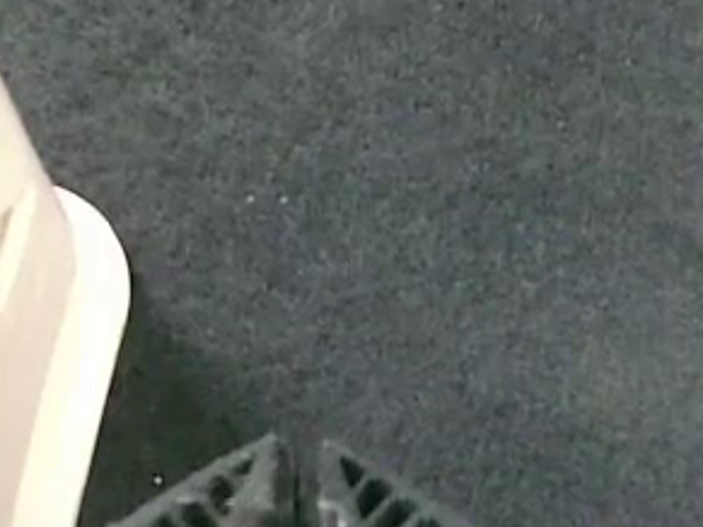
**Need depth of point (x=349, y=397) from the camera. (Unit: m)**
0.163 metres

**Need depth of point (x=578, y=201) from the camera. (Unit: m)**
0.175 metres

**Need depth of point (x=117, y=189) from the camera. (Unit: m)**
0.172 metres

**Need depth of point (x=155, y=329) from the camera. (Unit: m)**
0.165 metres

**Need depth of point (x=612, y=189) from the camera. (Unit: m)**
0.176 metres

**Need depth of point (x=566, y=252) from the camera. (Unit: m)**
0.172 metres

